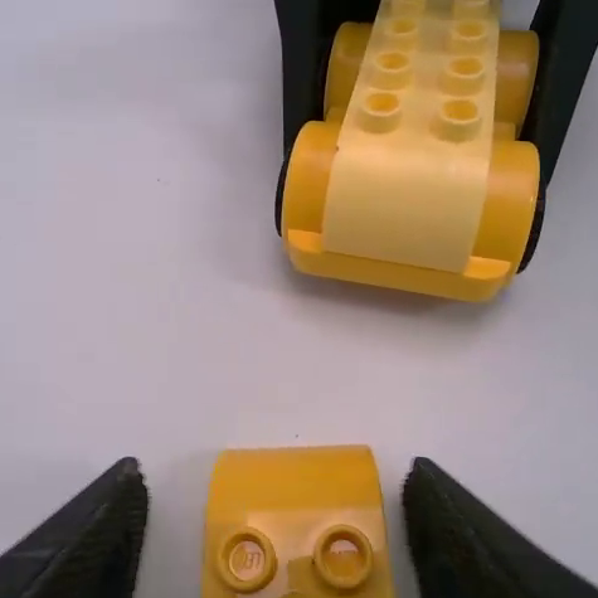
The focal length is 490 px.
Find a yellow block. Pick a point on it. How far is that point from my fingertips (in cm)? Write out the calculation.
Where the fingertips would meet: pixel (271, 485), depth ≈ 9.5 cm
Yellow block: pixel (296, 531), depth ≈ 8.2 cm
Ahead = object depth - fingertip depth = 8.2 - 9.5 = -1.3 cm
Right of the fingertips ≈ 0.4 cm
Down from the fingertips ≈ 0.3 cm
Distance = √(ahead² + right² + down²) = √((-1.3)² + 0.4² + 0.3²) = 1.4 cm
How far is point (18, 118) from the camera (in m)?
0.192
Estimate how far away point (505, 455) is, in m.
0.109
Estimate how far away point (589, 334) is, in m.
0.123
